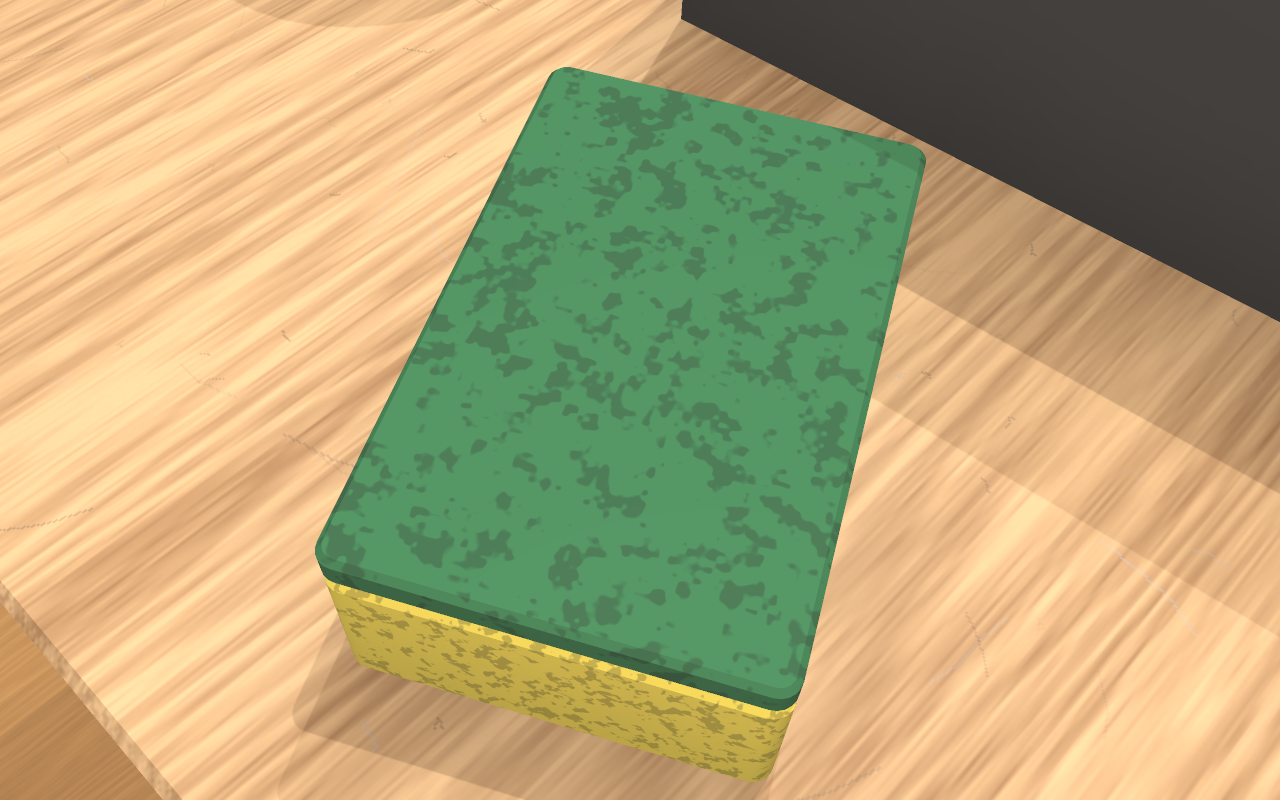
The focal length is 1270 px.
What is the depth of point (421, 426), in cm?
17.5
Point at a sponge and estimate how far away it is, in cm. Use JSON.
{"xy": [633, 423], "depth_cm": 17.7}
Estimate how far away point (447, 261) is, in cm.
23.8
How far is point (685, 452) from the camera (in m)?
0.174
